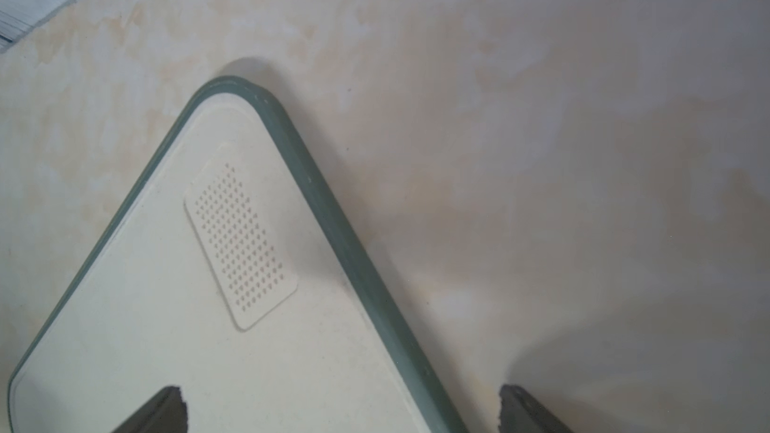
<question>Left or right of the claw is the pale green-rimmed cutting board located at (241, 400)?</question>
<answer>Left.</answer>
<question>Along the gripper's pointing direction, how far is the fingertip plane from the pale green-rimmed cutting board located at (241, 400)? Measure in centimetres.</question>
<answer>About 3.4 centimetres.</answer>
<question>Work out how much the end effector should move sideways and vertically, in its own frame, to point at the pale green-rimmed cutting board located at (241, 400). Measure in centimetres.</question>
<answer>Left: 5.2 centimetres and down: 6.2 centimetres.</answer>
